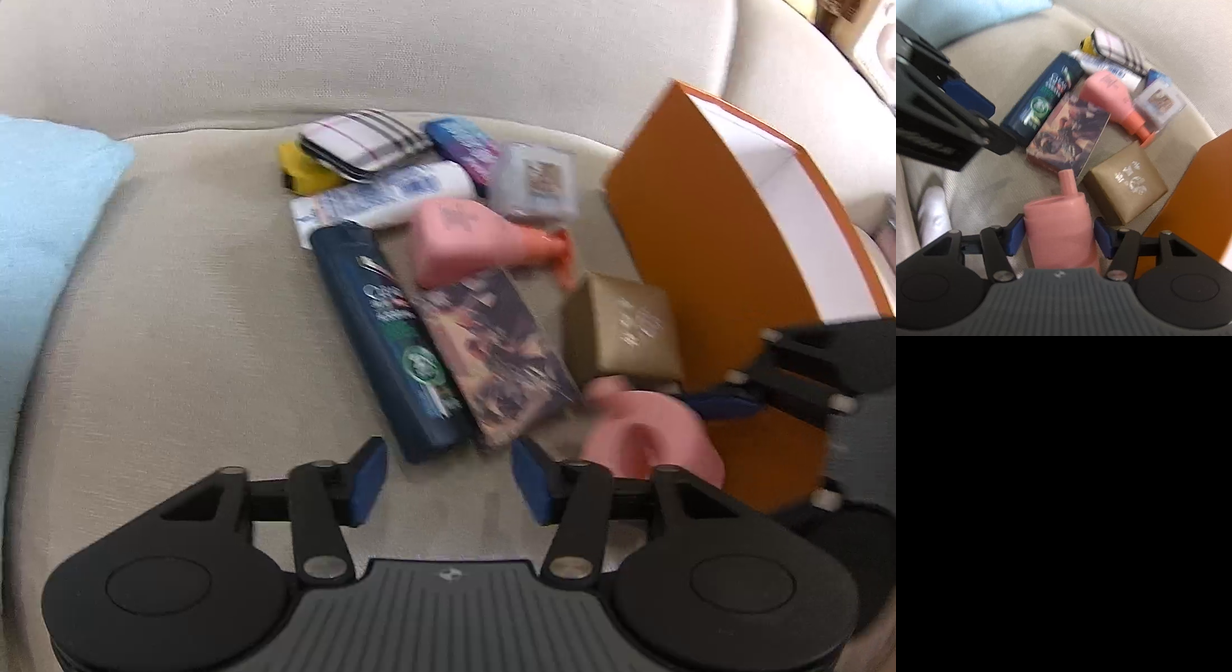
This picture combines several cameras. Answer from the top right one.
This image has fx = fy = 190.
- What's the range from the camera to the pink bottle seen at (1061, 233) in centimetres? No need to be exact.
- Approximately 12 cm.
- What's the range from the camera to pixel (1115, 144) in centimetres? No need to be exact.
- Approximately 23 cm.
- What's the range from the camera to pixel (978, 84) in centimetres? No need to be exact.
- Approximately 25 cm.
- What's the range from the camera to pixel (978, 250) in centimetres? No need to be exact.
- Approximately 9 cm.
- What's the range from the camera to pixel (1061, 78) in centimetres? No need to be exact.
- Approximately 22 cm.
- What's the range from the camera to pixel (1037, 222) in centimetres? No need to be exact.
- Approximately 12 cm.
- Estimate how far from the lens pixel (990, 297) is. In centimetres, please. No need to be exact.
- Approximately 4 cm.
